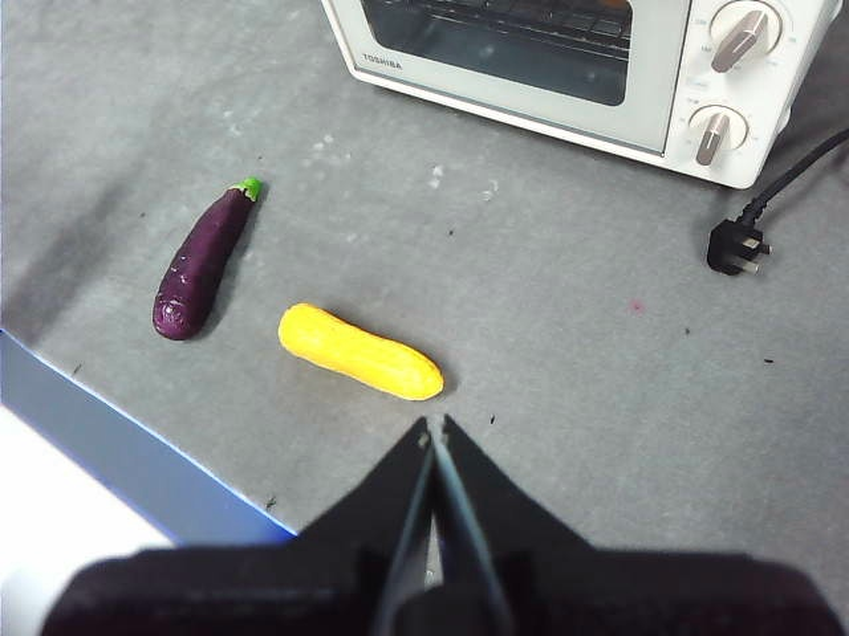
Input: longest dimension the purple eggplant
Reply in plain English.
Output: That's around 14.2 cm.
